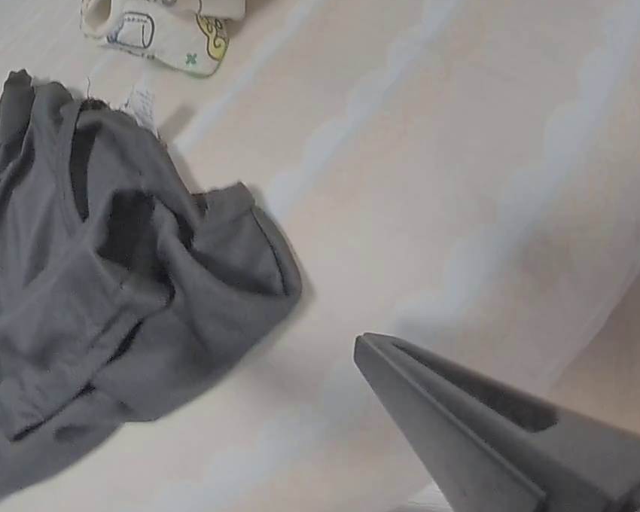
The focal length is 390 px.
Query: Which is nearer to the camera, would you say: pixel (232, 67) or pixel (486, 247)?
Result: pixel (486, 247)
Query: Does pixel (333, 237) or pixel (513, 293) sit farther from the camera?
Result: pixel (333, 237)
Query: How far is pixel (447, 2) from where the picture was taken?
Result: approx. 16.5 centimetres
Query: what depth is pixel (489, 123) at
Result: approx. 14.7 centimetres
Query: Compute the depth of pixel (405, 290) in camera coordinates.
Result: approx. 14.4 centimetres
Query: How far from pixel (486, 247) is pixel (232, 67)?
Result: approx. 16.7 centimetres
Query: distance from pixel (333, 237) to pixel (489, 123)?
Result: approx. 7.3 centimetres
